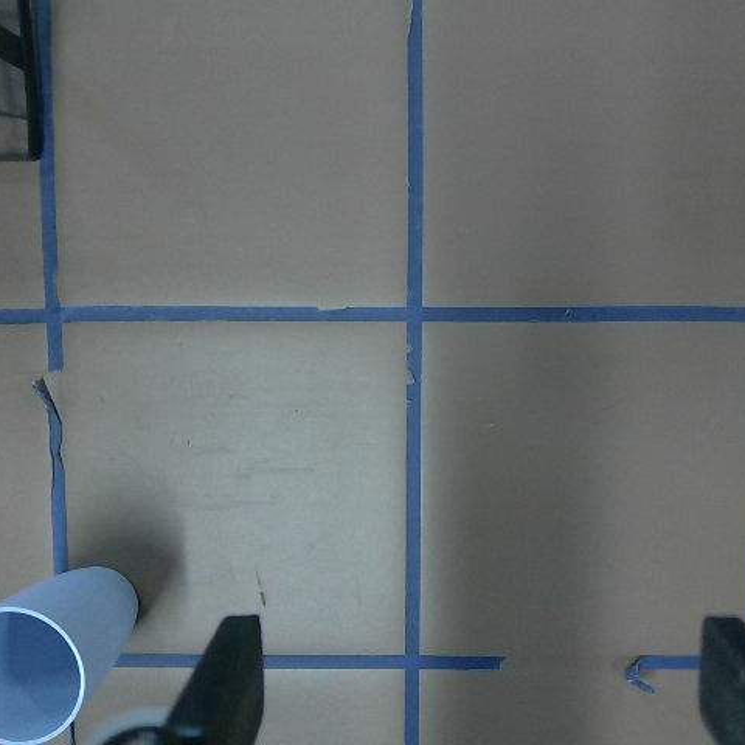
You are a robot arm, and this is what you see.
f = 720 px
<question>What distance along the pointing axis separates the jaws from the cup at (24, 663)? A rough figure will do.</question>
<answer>Around 11 inches to go.</answer>
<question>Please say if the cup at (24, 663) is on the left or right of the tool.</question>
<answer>Left, no doubt.</answer>
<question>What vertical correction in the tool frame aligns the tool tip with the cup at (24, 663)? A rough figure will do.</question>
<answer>The cup at (24, 663) is 6 inches down.</answer>
